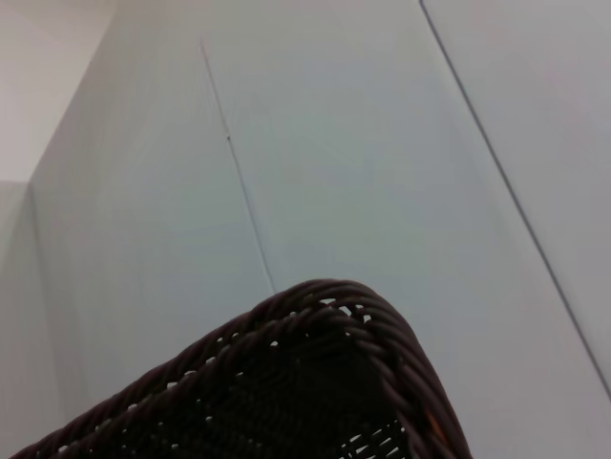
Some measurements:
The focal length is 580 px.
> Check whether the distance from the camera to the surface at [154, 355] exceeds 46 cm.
Yes
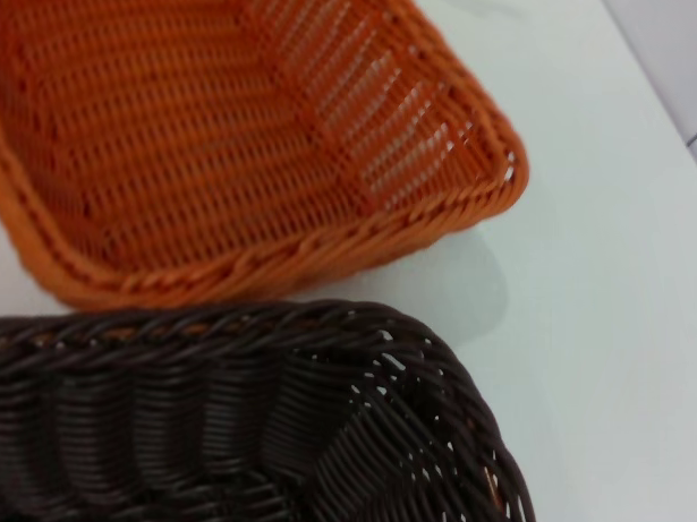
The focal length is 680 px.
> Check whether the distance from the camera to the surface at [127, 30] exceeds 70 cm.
No
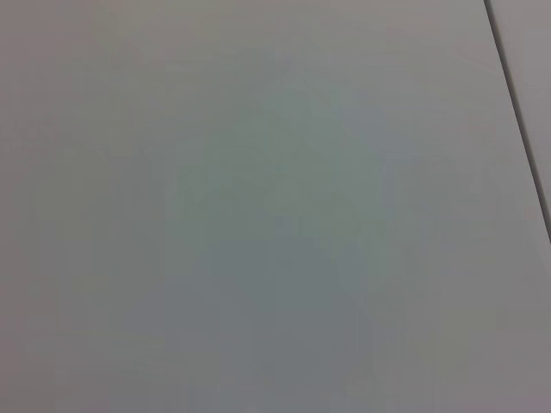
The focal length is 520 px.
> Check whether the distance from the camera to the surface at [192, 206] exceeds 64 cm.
No
